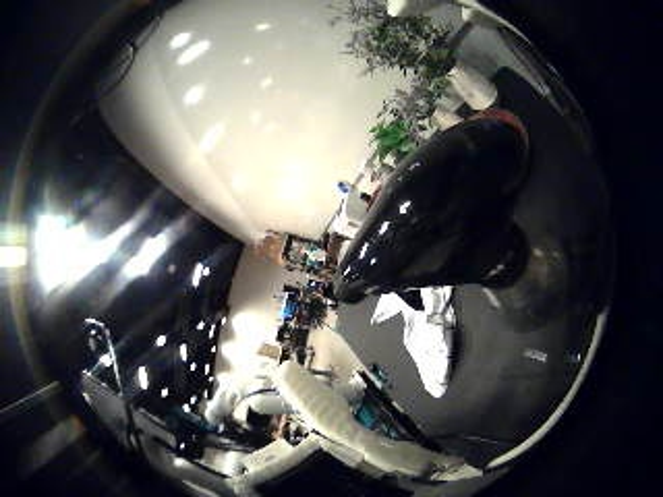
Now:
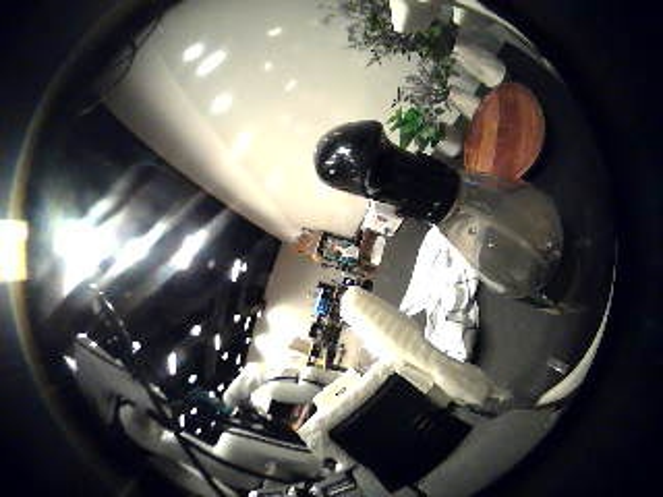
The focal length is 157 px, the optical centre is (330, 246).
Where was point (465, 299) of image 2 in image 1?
[441, 303]
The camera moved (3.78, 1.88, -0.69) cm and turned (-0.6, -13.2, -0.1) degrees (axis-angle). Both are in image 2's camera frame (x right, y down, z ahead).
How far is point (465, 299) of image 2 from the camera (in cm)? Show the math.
In image 1: (441, 303)
Lens distortion: too large to triangulate
Estimated depth ≈ 21.9 cm
